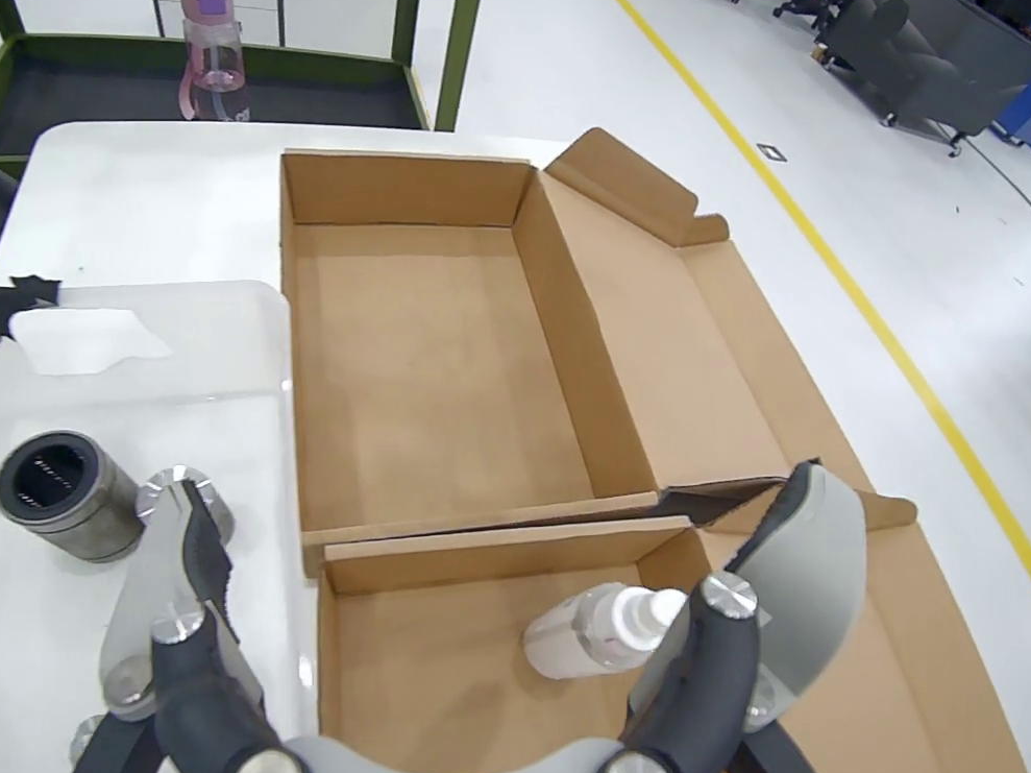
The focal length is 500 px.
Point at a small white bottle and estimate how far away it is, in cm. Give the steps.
Location: (594, 636)
Edges: (599, 584), (611, 674)
Size in pixels = sqrt((611 - 599)^2 + (674 - 584)^2) = 91 px
Actual size: about 4.1 cm
Depth = focal length * actual size / size in pixels = 500 * 4.1 / 91 = 22.5 cm
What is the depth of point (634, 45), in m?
2.25
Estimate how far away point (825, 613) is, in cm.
8.3
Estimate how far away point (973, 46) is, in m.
2.17
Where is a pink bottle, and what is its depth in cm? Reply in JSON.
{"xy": [209, 74], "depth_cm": 69.1}
